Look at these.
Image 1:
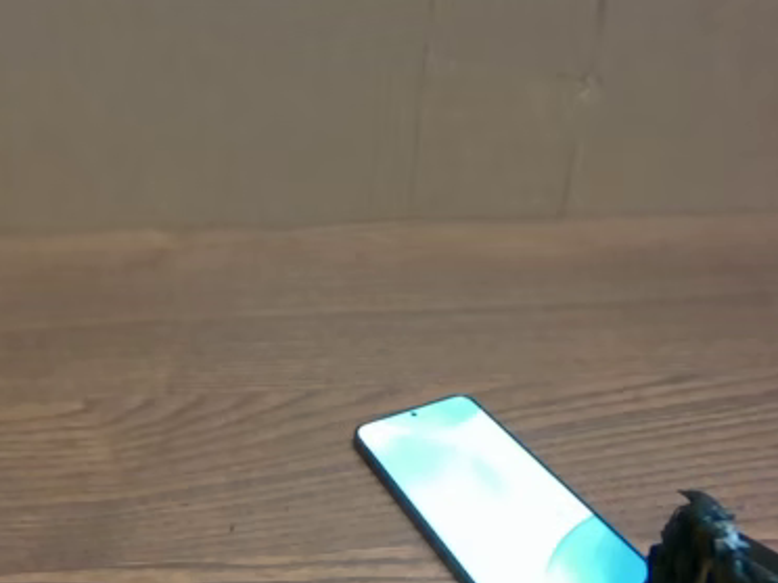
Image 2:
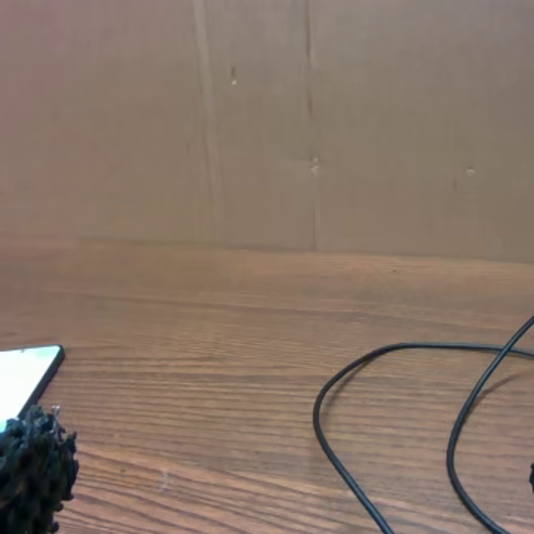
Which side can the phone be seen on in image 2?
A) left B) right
A
